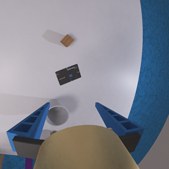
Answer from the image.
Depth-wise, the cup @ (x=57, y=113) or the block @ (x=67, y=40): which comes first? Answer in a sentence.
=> The block is nearer.
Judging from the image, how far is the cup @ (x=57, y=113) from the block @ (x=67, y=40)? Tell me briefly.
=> Around 26.0 centimeters.
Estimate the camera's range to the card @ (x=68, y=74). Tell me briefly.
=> Somewhere near 36.3 centimeters.
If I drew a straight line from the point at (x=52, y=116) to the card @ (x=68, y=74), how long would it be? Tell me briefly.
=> 16.2 centimeters
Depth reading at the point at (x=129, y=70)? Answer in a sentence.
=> I'd say 48.2 centimeters.
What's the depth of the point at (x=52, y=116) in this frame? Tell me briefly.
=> Estimated at 34.6 centimeters.
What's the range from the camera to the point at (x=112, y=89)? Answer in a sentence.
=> It's roughly 46.5 centimeters from the lens.
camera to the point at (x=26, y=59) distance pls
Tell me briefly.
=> Somewhere near 29.0 centimeters.
